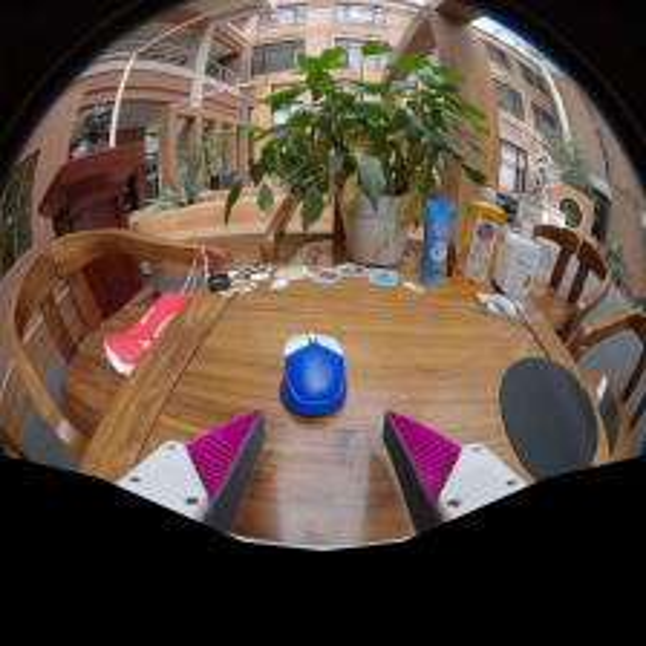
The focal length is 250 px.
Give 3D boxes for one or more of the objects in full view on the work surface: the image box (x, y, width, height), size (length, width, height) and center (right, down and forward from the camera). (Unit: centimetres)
- blue computer mouse: [280, 335, 66, 80], [8.9, 5.8, 4.0], [-1.1, 4.8, 24.3] cm

